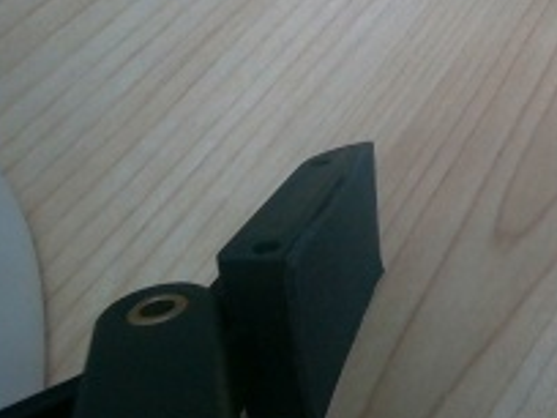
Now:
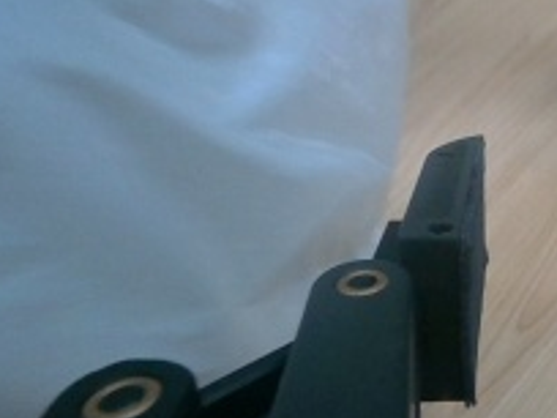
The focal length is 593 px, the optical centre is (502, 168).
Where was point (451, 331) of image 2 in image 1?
on the gripper
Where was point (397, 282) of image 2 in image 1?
on the gripper
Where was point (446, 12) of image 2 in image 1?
out of view
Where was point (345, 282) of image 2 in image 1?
on the gripper
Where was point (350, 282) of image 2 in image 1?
on the gripper
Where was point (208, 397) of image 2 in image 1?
on the gripper
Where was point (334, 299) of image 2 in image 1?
on the gripper
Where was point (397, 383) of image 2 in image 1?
on the gripper
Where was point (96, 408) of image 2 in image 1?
on the gripper
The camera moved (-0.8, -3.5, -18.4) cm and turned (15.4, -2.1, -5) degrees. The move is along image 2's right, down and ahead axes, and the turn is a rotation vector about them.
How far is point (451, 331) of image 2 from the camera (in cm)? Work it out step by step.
Match in image 1: it moves with the camera, so can't triangulate
Estimated depth ≈ 7.9 cm
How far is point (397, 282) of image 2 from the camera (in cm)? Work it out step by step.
Match in image 1: it moves with the camera, so can't triangulate
Estimated depth ≈ 7.2 cm
